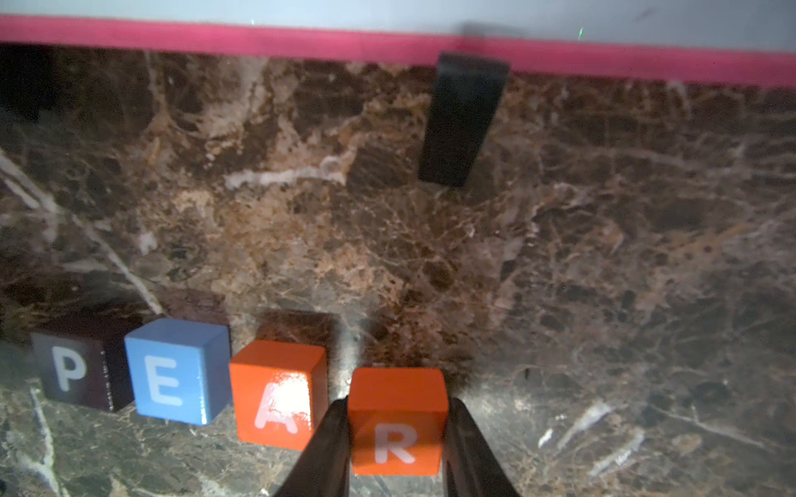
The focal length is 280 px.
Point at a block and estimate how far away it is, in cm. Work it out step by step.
Location: (396, 397)
Endpoints: (349, 421), (445, 421)
Span in the image = 445 - 349 = 96 px
Physical span ≈ 2.8 cm
Depth = focal length × physical span / span in the image = 280 × 2.8 / 96 = 8.2 cm
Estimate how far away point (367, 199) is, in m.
0.092
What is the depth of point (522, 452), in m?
0.105
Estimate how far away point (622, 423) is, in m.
0.098
